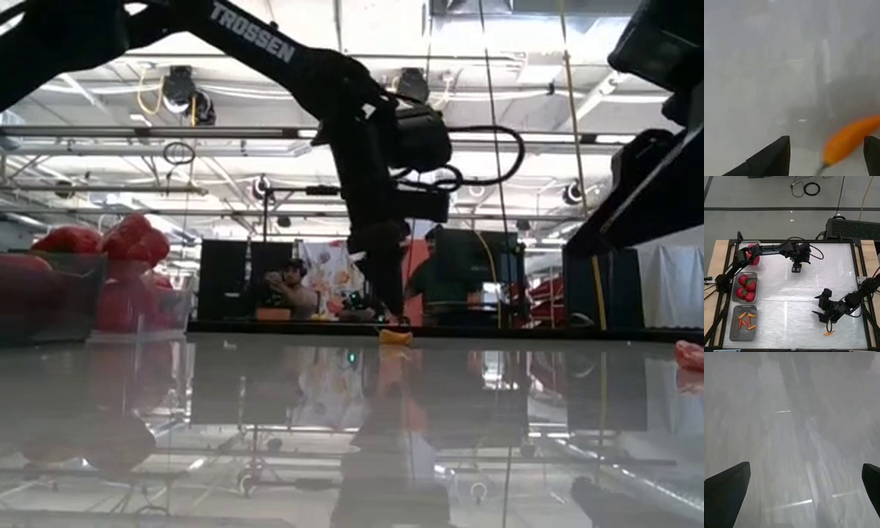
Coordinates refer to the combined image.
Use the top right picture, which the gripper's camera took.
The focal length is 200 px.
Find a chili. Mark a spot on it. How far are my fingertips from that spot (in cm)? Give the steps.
Where the fingertips would meet: at (830, 147), depth ≈ 11.0 cm
Chili: at (852, 138), depth ≈ 12.6 cm
Ahead = object depth - fingertip depth = 12.6 - 11.0 = 1.6 cm
Right of the fingertips ≈ 1.6 cm
Down from the fingertips ≈ -0.3 cm
Total distance = √(ahead² + right² + down²) = √(1.6² + 1.6² + (-0.3)²) = 2.3 cm
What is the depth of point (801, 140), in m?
0.139
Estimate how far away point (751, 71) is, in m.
0.140
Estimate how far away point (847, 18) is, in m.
0.125
